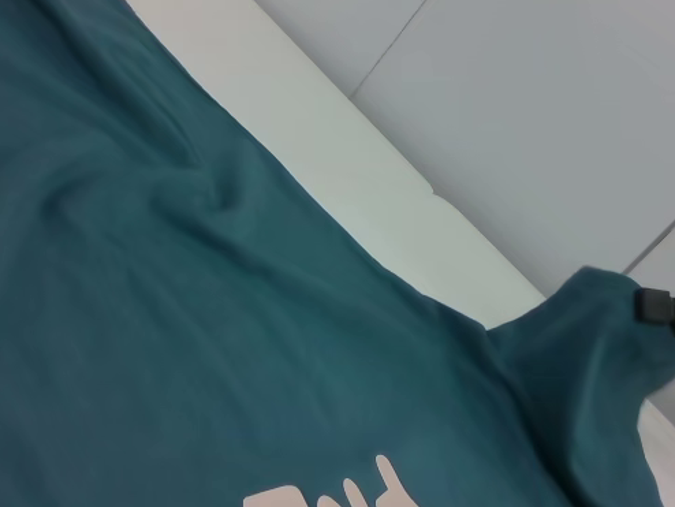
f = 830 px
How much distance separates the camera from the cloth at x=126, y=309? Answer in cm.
About 35.6 centimeters
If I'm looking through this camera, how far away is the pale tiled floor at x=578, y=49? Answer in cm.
About 87.7 centimeters
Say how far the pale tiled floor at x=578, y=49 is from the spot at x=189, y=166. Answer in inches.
About 21.1 inches
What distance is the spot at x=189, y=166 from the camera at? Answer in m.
About 0.498 meters
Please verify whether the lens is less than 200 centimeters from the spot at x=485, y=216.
Yes
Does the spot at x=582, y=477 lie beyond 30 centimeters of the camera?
Yes
